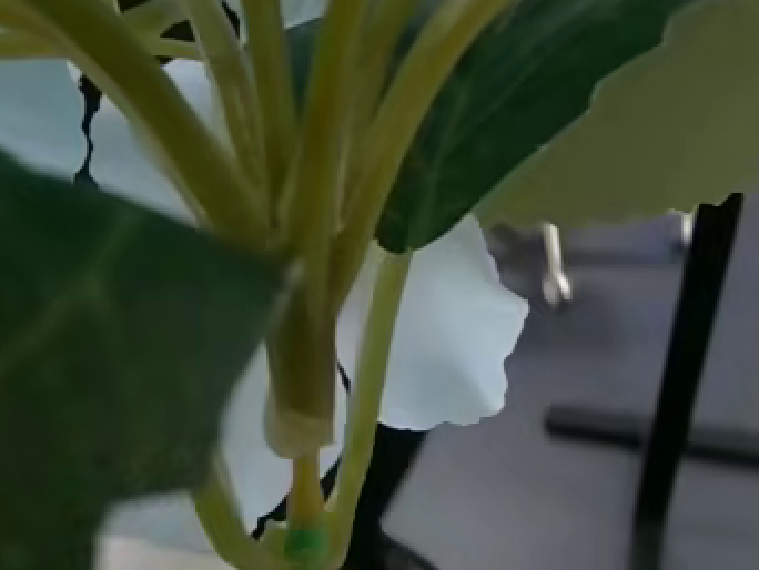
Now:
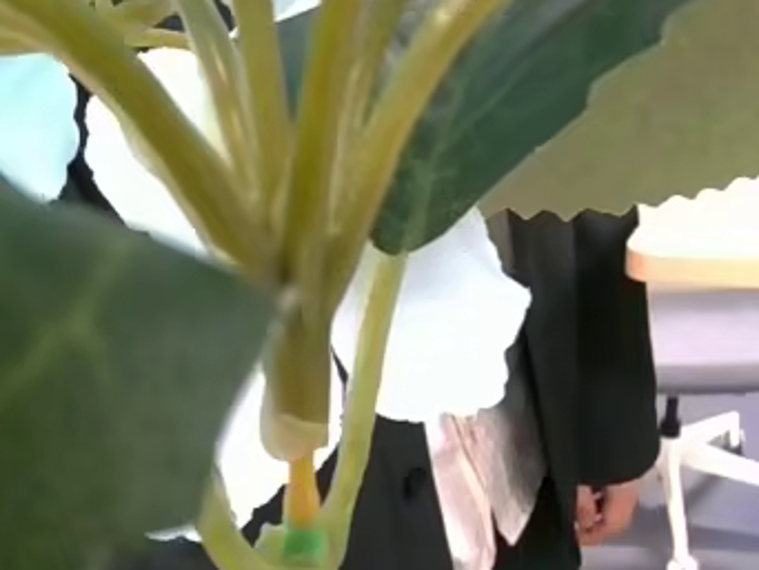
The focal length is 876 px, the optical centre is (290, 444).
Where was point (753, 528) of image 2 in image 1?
[622, 247]
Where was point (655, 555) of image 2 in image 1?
[530, 280]
